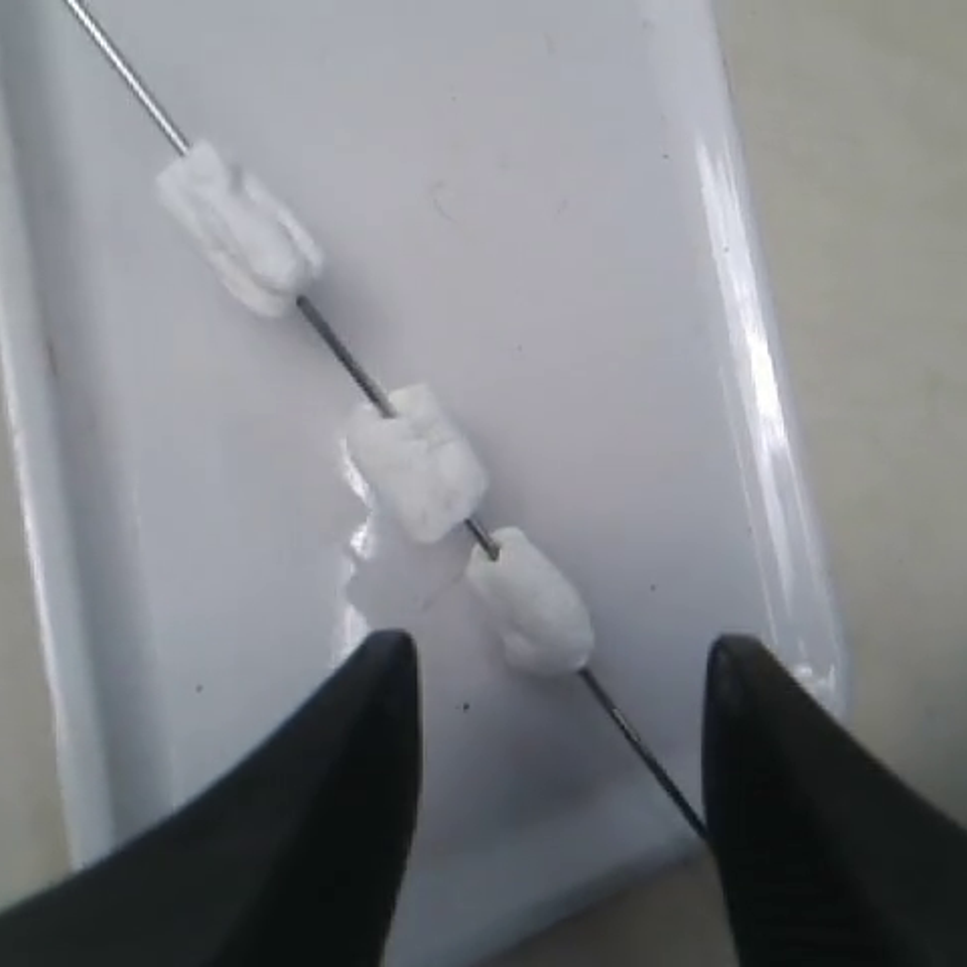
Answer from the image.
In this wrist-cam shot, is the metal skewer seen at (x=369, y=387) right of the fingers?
no
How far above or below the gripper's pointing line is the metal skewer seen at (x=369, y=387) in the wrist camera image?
Around 8 mm up, I think.
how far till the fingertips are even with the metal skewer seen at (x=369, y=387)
Still 99 mm.
